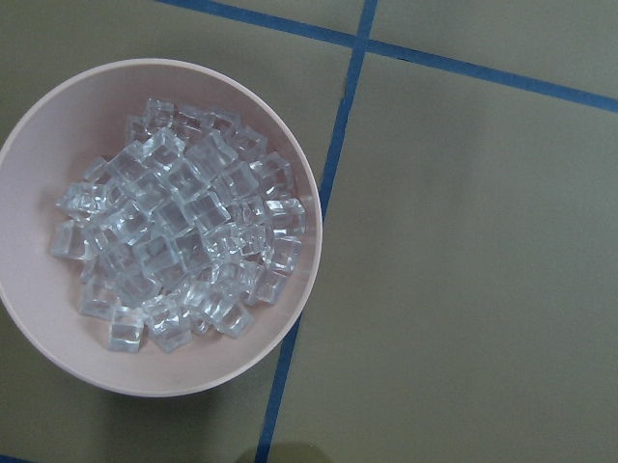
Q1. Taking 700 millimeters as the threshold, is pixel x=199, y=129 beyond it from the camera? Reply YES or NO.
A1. NO

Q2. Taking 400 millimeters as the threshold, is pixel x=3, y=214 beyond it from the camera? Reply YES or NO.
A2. NO

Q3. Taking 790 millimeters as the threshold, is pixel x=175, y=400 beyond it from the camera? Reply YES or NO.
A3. NO

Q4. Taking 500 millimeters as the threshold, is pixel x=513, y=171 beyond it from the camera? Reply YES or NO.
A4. NO

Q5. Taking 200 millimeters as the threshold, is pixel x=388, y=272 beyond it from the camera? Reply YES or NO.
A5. YES

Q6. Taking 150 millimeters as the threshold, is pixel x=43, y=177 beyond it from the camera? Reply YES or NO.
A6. YES

